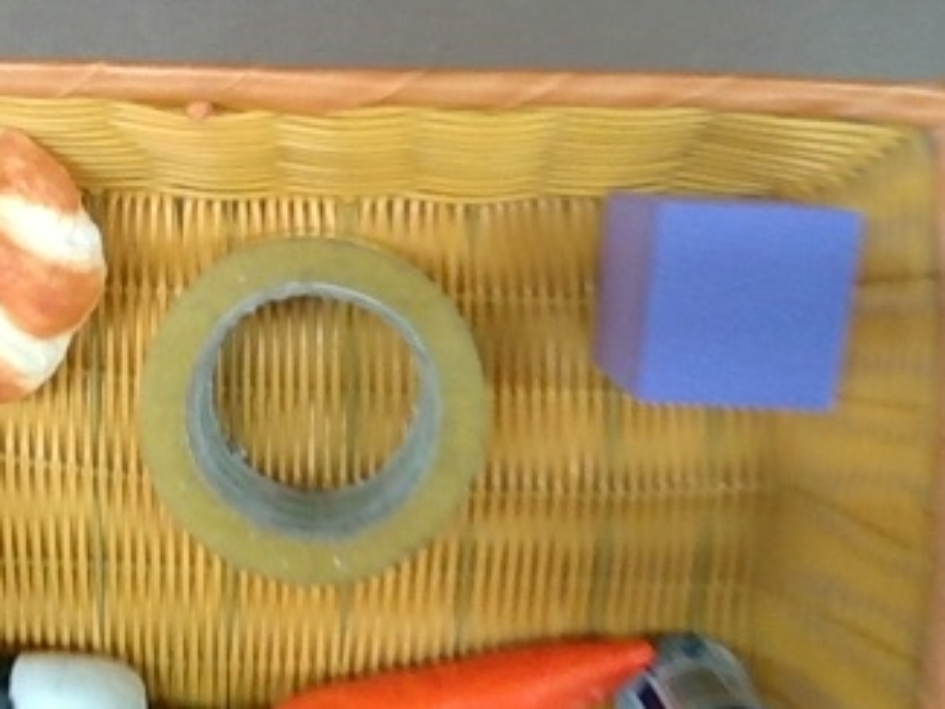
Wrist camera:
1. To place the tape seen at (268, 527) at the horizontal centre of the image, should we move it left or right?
right
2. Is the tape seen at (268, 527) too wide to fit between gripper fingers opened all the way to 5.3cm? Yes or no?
yes
